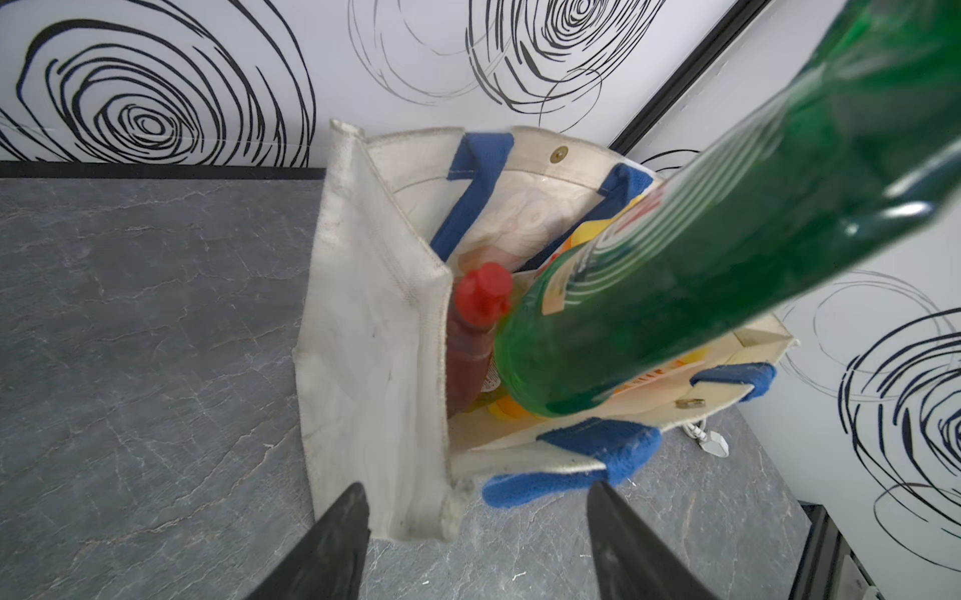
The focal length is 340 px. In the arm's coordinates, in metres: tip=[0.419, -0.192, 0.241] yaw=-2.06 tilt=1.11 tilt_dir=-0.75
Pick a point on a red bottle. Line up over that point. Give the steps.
Red bottle: pixel (482, 292)
Going straight down, the gripper lands at: (476, 493)
Error right in the picture: about 0.021 m
Error up in the picture: about 0.093 m
Picture right, in the arm's axes = (cos(yaw), sin(yaw)) = (cos(-2.06), sin(-2.06)) = (-0.470, -0.883)
Picture up, in the arm's axes = (-sin(yaw), cos(yaw)) = (0.883, -0.470)
Move = error right * picture right + error up * picture up = 0.021 * (-0.470, -0.883) + 0.093 * (0.883, -0.470) = (0.072, -0.062) m
Target = tip + move = (0.419, -0.192) + (0.072, -0.062) = (0.491, -0.254) m
Distance to move = sqrt(0.072^2 + (-0.062)^2) = 0.095 m
Lined up to begin with (within 0.02 m)? 0.095 >= 0.02, so no
